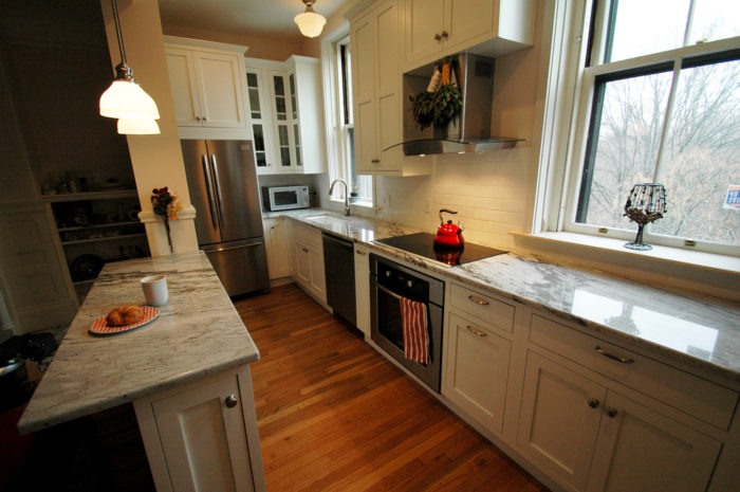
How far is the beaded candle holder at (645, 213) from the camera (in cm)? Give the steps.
Endpoints: (645, 182), (645, 251)
Actual size ≈ 33.6 cm
Size in the image = 251 - 182 = 69 px
Focal length ≈ 310 px
Depth = focal length * actual size / size in the image = 310 * 33.6 / 69 = 151.0 cm
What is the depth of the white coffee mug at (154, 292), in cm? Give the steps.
Endpoints: (154, 275), (154, 306)
Actual size ≈ 14.2 cm
Size in the image = 306 - 275 = 31 px
Depth = focal length * actual size / size in the image = 310 * 14.2 / 31 = 142.0 cm
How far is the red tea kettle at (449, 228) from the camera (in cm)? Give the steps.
Endpoints: (448, 209), (448, 247)
Actual size ≈ 25.1 cm
Size in the image = 247 - 209 = 38 px
Depth = focal length * actual size / size in the image = 310 * 25.1 / 38 = 204.8 cm
